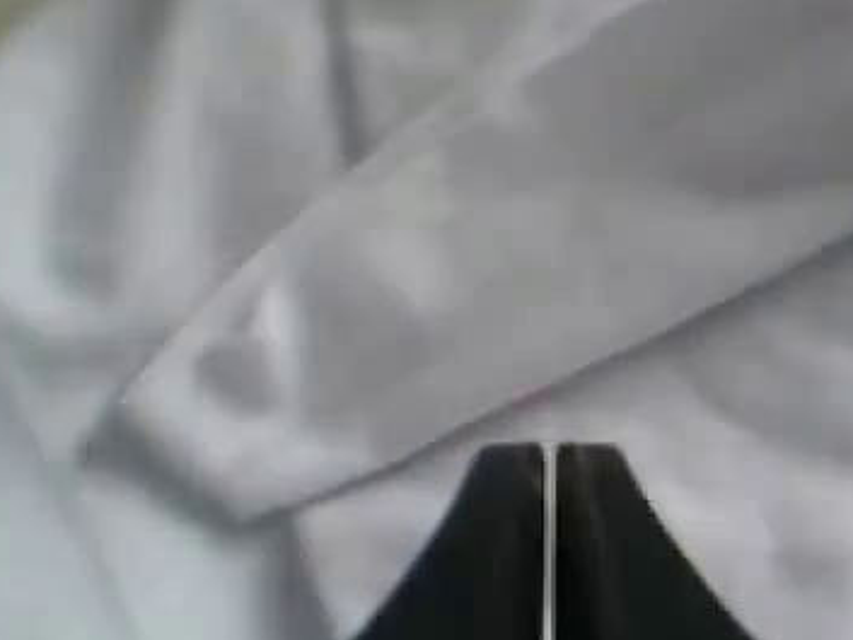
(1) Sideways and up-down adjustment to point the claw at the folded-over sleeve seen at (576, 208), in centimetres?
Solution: right by 0.3 / up by 0.3
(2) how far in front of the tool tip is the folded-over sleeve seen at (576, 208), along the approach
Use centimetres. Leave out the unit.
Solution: 8.5
